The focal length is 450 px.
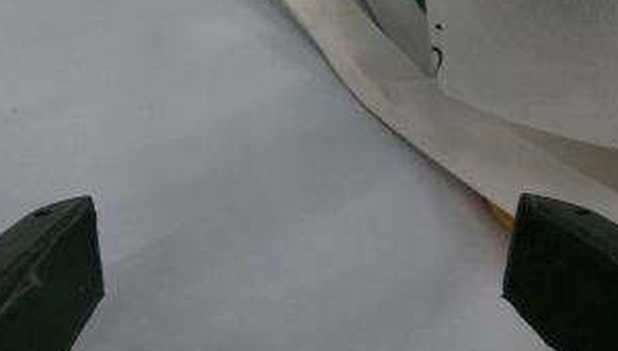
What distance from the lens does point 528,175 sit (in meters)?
0.160

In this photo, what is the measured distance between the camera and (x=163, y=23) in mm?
153

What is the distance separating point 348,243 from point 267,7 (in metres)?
0.094

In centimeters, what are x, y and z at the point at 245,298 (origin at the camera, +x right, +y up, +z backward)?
(-2.0, -3.8, -13.5)

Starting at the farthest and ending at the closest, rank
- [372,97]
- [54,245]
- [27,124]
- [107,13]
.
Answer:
[372,97], [107,13], [27,124], [54,245]

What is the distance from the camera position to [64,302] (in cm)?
7.4

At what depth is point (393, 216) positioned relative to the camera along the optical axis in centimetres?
16.3

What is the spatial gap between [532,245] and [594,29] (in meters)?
0.041

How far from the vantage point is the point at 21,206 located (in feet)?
0.388

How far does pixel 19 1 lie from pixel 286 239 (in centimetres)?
11.7

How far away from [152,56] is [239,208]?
0.060 m

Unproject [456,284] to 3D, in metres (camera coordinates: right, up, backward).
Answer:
(0.052, -0.039, -0.165)

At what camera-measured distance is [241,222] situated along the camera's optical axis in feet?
0.465

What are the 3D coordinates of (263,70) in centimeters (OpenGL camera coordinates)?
(-1.7, 3.8, -16.2)

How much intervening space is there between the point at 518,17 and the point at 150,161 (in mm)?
104

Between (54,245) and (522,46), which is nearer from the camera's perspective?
(54,245)

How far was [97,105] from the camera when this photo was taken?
0.135 metres

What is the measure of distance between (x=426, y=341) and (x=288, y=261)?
0.179ft

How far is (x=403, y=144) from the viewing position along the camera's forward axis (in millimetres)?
175

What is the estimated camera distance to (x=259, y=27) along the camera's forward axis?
16.7cm

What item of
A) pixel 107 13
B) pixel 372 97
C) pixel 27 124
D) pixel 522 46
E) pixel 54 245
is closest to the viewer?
pixel 54 245

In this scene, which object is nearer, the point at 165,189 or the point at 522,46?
the point at 522,46

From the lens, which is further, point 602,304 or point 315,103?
point 315,103
